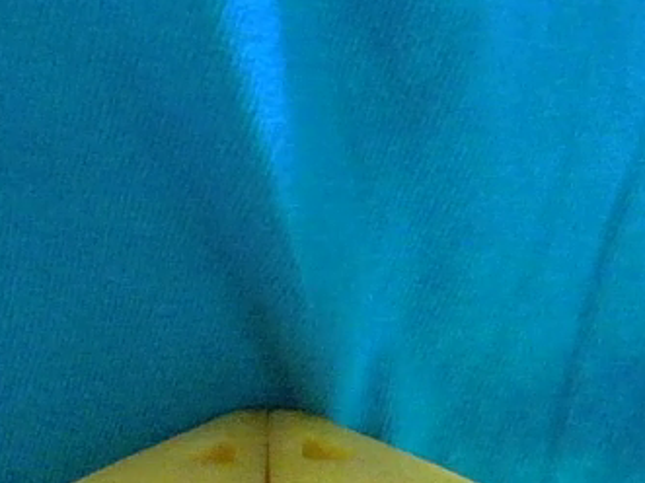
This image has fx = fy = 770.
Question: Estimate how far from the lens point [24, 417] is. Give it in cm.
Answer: 8.2 centimeters

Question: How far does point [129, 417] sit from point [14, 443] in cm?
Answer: 1.3 centimeters

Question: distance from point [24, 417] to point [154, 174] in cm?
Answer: 3.1 centimeters

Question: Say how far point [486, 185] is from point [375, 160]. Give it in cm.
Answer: 1.2 centimeters

